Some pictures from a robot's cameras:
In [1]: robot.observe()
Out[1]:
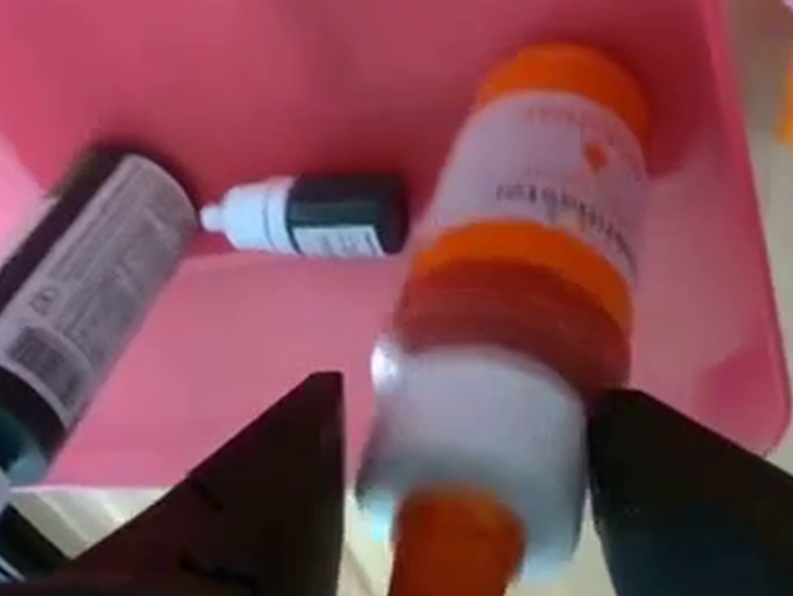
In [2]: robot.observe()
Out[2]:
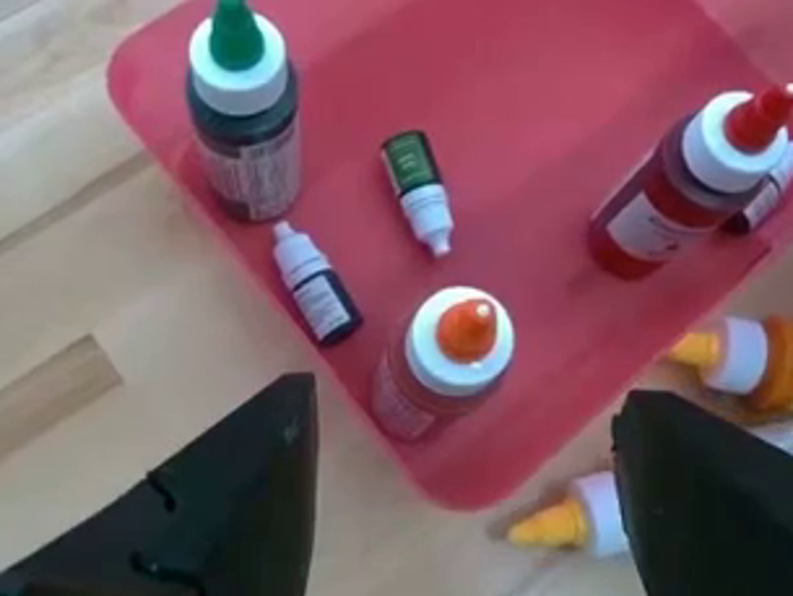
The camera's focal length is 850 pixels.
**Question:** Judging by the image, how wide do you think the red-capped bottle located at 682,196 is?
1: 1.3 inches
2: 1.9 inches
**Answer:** 1

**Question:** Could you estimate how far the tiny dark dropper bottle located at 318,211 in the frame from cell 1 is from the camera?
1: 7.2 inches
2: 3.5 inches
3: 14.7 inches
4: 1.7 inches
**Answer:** 1

